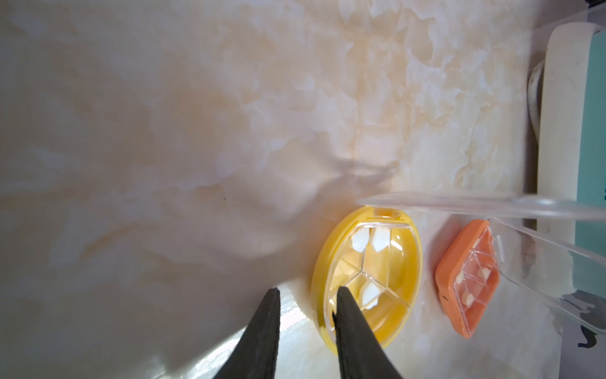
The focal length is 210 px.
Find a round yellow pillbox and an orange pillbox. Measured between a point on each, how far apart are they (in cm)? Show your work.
Round yellow pillbox: at (367, 279), depth ≈ 12.0 cm
Orange pillbox: at (469, 282), depth ≈ 17.0 cm
Gap in the image plane ≈ 10.0 cm
Depth gap = 17.0 − 12.0 = 5.0 cm
Straight-line distance = √(gap in the image plane² + depth gap²) = √(10.0² + 5.0²) = 11.2 cm
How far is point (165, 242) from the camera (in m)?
0.075
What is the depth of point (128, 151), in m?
0.069
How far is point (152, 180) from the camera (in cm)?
7.2
